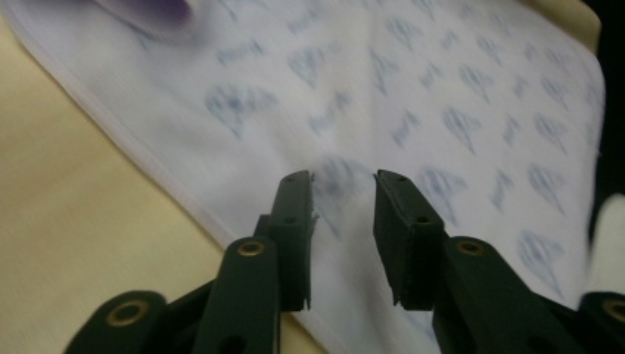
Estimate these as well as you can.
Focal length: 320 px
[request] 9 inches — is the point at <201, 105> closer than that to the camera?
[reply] yes
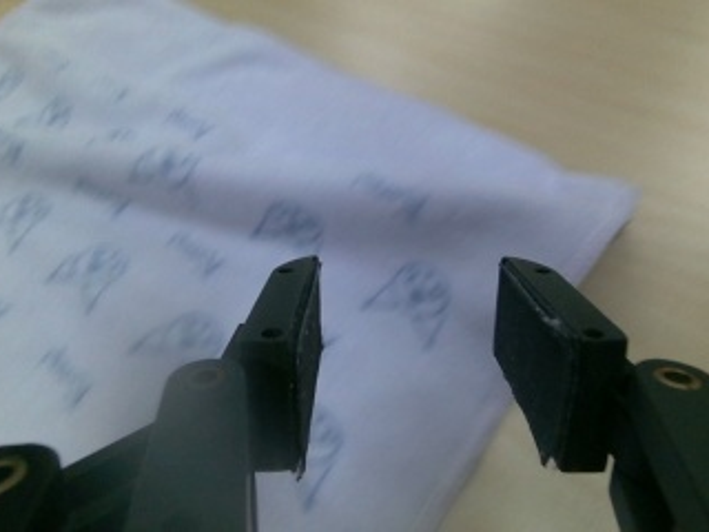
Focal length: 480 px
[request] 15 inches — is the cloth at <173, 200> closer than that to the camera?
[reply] yes
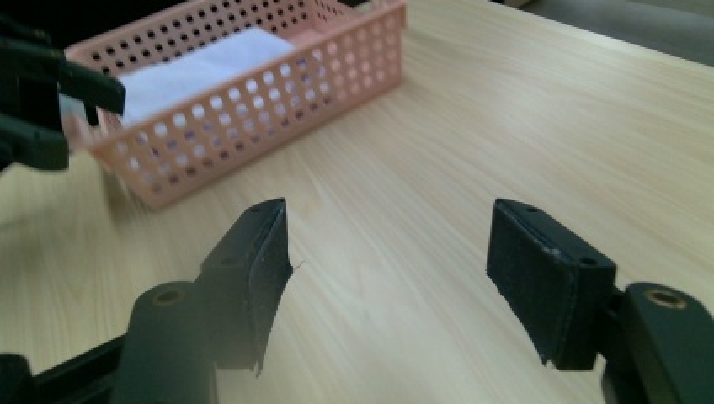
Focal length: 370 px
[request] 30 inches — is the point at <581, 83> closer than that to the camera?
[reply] yes
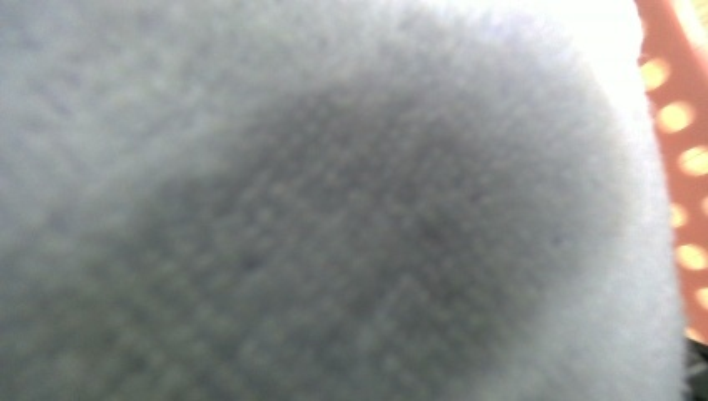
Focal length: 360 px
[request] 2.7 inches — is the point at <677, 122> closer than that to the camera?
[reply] no
